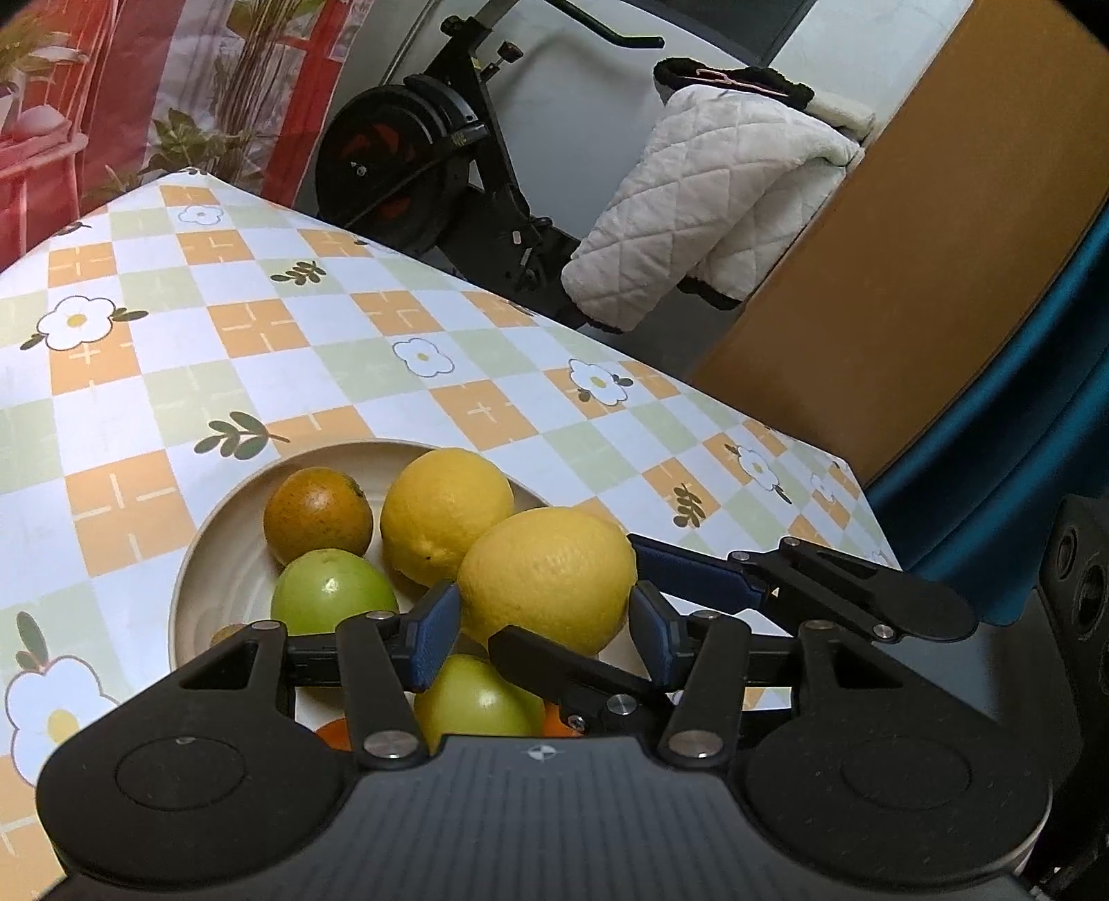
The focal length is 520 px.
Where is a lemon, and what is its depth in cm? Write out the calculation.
Location: (448, 495)
Edges: (391, 565), (486, 460)
Apparent span = √((486 − 391)² + (565 − 460)²) = 142 px
True span ≈ 5.7 cm
Depth = focal length × true span / apparent span = 520 × 5.7 / 142 = 20.9 cm
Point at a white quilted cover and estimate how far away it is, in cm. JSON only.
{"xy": [737, 170], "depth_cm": 64.4}
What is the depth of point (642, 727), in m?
0.11
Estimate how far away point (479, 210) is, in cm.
104.8
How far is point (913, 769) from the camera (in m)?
0.04
